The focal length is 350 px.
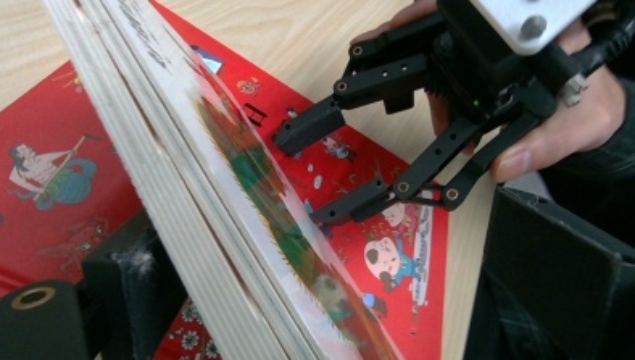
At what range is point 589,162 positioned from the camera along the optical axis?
0.725 feet

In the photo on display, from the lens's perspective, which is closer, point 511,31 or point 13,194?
point 511,31

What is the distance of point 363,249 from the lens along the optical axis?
20.2 centimetres

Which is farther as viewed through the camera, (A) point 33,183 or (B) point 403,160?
(B) point 403,160

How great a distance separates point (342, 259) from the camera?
0.631 feet

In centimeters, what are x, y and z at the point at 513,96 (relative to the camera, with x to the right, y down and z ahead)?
(8.7, -3.7, 15.5)

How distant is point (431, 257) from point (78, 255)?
191 mm

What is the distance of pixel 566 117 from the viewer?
0.16 meters

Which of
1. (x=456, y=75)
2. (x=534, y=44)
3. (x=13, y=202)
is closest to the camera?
(x=534, y=44)

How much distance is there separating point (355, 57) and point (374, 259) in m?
0.11

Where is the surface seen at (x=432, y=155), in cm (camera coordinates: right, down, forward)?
(5.4, -1.1, 16.4)

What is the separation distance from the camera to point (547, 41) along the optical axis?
10.9 centimetres

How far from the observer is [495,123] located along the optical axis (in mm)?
166

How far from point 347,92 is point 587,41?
10.2 centimetres

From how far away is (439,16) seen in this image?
0.17 m

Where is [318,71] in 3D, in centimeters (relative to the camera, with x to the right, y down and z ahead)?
(0.1, -8.6, 27.8)

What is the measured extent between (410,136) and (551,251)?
0.23 m

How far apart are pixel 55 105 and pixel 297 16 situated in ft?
0.67

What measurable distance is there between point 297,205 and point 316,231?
17 mm

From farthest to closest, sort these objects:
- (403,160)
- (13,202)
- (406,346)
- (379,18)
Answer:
1. (379,18)
2. (403,160)
3. (406,346)
4. (13,202)

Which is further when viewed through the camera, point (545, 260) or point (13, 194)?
point (13, 194)

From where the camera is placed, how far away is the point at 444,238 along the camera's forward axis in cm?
24.0

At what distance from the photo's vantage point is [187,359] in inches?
5.40
